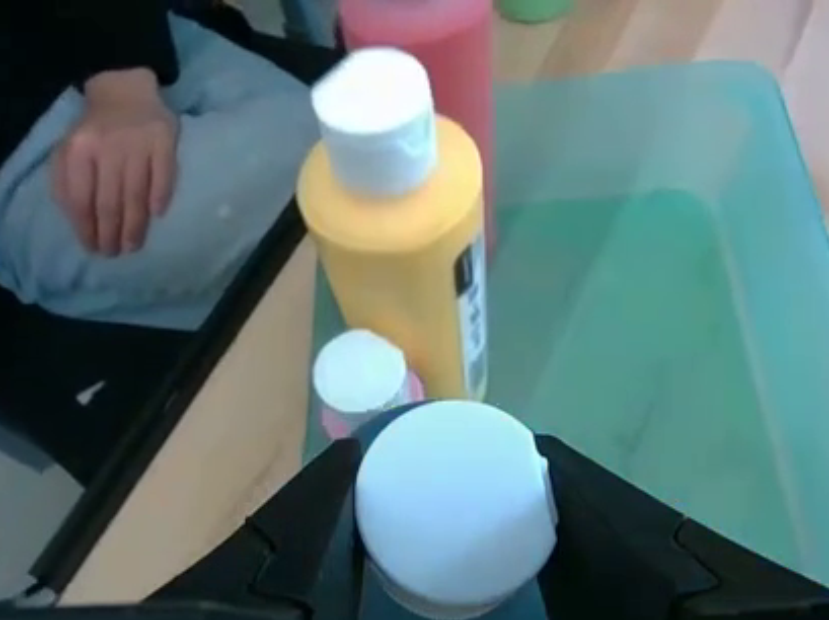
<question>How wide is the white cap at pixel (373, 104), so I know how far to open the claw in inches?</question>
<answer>1.0</answer>
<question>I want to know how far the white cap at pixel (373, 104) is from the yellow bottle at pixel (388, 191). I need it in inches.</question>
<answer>0.8</answer>
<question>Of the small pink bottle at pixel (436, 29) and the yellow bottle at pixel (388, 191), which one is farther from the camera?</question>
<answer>small pink bottle</answer>
